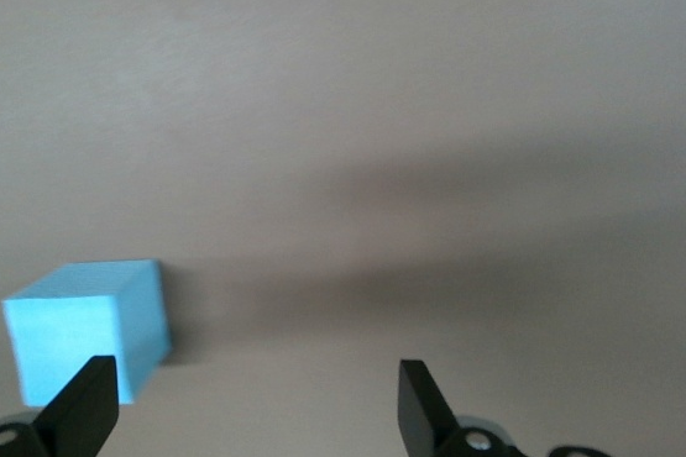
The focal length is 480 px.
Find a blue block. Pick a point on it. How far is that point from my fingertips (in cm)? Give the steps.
Where the fingertips would meet: pixel (262, 368), depth: about 16.4 cm
Blue block: pixel (90, 309), depth: about 23.6 cm
Forward = object depth - fingertip depth = 23.6 - 16.4 = 7.2 cm
Right of the fingertips: about -9.0 cm
Down from the fingertips: about -0.3 cm
Total distance = sqrt(forward^2 + right^2 + down^2) = sqrt(7.2^2 + (-9.0)^2 + (-0.3)^2) = 11.5 cm
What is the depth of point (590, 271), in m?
0.273
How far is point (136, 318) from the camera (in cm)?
25.9
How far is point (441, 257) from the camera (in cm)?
27.9
